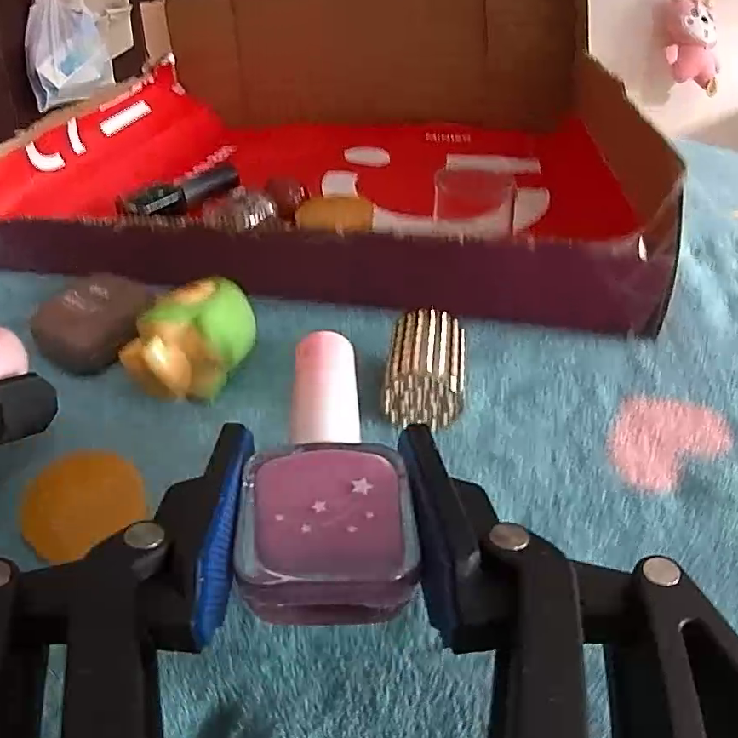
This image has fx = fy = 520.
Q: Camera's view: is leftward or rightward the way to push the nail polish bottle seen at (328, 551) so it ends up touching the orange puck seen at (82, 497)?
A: Leftward
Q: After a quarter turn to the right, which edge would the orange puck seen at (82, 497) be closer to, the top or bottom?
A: Top
